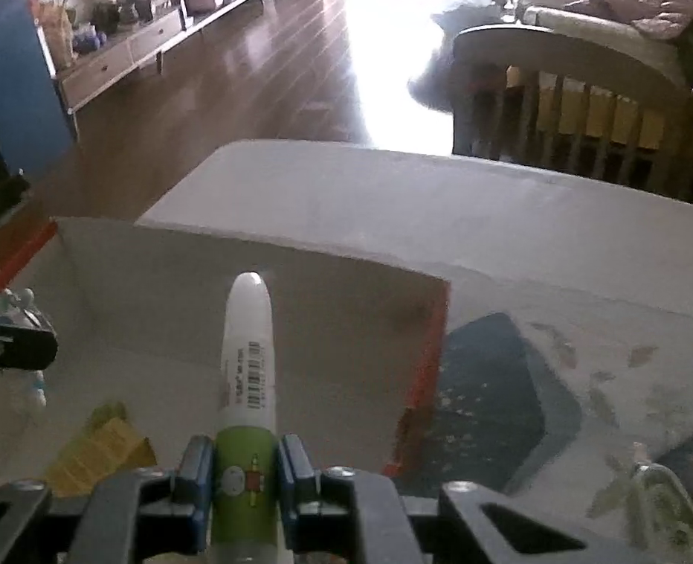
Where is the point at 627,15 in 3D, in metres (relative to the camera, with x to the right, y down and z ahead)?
(1.047, -0.953, 1.649)

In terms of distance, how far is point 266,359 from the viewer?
0.506ft

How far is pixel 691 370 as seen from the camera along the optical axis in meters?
0.376

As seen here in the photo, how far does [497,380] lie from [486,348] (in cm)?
3.0

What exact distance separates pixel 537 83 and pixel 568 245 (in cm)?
150.6

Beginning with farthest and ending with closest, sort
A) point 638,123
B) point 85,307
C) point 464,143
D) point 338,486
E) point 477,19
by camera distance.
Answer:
point 477,19
point 464,143
point 638,123
point 85,307
point 338,486

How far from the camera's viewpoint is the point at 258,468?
0.127 metres

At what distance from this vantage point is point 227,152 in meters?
0.629

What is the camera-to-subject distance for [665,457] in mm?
323

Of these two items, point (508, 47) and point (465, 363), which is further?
point (508, 47)

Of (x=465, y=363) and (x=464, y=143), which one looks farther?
(x=464, y=143)

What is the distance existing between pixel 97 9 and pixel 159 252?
294.3 centimetres

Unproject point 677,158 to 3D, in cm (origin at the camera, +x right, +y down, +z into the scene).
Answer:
(60.3, -22.6, 85.1)

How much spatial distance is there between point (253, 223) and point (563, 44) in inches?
27.38

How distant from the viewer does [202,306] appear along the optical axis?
37.0 cm

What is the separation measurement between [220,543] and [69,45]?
8.815 feet

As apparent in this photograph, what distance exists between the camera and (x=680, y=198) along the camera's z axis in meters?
0.913

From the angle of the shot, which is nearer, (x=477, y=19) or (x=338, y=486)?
(x=338, y=486)

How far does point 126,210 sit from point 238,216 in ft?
5.151

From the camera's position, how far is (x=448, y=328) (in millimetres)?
416

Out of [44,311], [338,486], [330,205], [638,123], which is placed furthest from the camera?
[638,123]

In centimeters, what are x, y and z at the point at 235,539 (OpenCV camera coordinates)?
(-2.3, 5.7, 11.2)

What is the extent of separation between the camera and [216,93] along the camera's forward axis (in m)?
2.664
